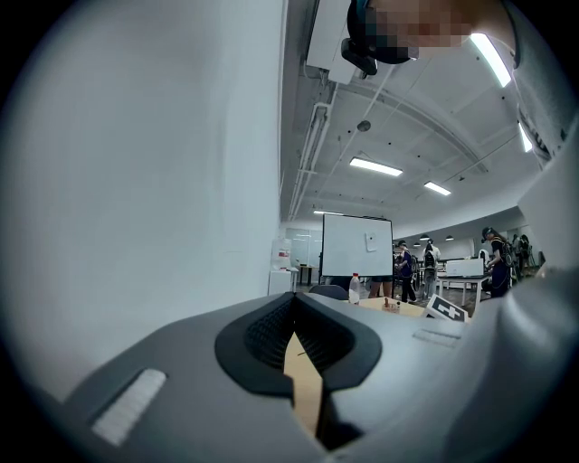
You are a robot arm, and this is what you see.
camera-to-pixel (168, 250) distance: 14 cm.
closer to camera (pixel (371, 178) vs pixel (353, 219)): Pixel (353, 219).
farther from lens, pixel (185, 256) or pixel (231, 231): Pixel (231, 231).
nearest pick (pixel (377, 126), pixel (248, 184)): Pixel (248, 184).
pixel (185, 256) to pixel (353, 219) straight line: 204 cm.
